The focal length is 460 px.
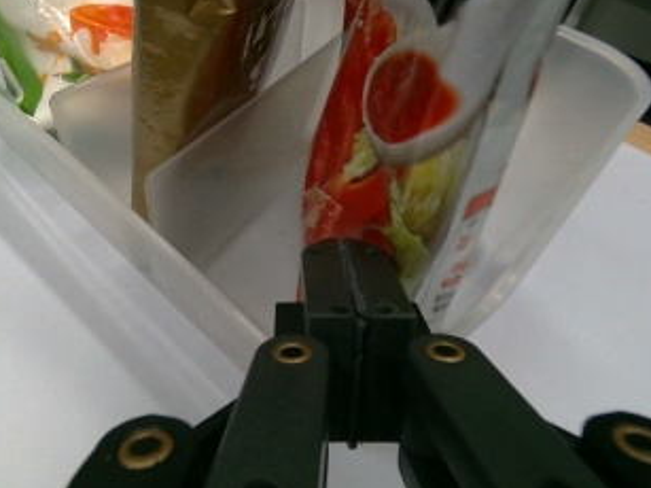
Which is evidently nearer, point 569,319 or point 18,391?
point 18,391

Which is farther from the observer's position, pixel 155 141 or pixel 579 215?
pixel 579 215

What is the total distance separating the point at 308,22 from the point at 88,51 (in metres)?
0.10

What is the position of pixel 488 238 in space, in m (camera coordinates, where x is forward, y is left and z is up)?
(0.219, -0.076, 0.002)

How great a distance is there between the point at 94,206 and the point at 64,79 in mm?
64

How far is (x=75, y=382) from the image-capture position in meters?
0.15

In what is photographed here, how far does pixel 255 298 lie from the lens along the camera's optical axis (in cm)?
18.3

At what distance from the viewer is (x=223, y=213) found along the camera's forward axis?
184mm

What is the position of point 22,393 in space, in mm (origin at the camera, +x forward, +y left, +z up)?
(147, 101, -50)

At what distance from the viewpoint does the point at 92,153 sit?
17.0cm

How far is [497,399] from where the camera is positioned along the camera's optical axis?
0.202 ft

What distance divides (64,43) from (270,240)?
0.11m

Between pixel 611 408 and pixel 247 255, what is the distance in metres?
0.15

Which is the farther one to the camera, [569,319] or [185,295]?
[569,319]

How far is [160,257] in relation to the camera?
0.14m

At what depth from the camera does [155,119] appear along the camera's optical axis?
5.05 inches

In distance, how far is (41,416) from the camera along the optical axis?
144 millimetres
